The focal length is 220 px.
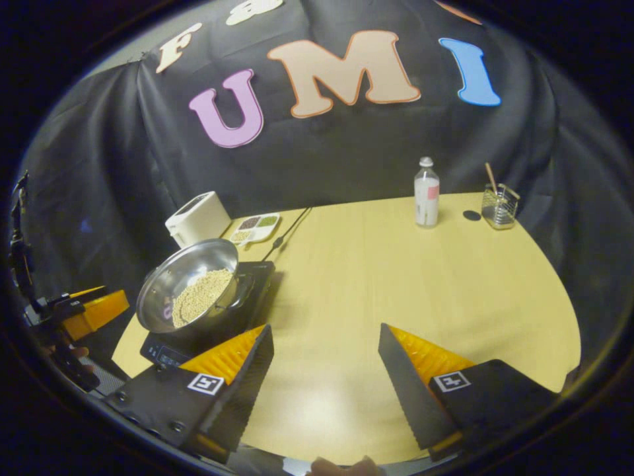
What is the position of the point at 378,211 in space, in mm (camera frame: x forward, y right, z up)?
(625, 186, 91)

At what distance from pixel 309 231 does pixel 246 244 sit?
0.207 metres

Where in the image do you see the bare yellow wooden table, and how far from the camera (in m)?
(430, 284), 0.358 m

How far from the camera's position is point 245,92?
1.545 ft

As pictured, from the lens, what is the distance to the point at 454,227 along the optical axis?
0.476m

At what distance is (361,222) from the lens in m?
0.599

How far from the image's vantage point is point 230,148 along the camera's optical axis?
609mm

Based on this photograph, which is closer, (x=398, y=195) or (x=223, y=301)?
(x=223, y=301)

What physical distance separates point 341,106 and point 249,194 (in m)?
0.462

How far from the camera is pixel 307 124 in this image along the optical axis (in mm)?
547

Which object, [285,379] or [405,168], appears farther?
[405,168]

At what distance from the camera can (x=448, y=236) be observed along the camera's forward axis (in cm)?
45.6

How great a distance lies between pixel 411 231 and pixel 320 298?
0.997ft

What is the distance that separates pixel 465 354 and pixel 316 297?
0.307 m

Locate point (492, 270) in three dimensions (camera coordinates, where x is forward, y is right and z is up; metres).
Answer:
(0.326, 0.365, -0.075)

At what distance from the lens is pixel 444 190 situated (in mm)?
612

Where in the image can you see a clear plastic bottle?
(426, 192)

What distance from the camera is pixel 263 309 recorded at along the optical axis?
0.419m
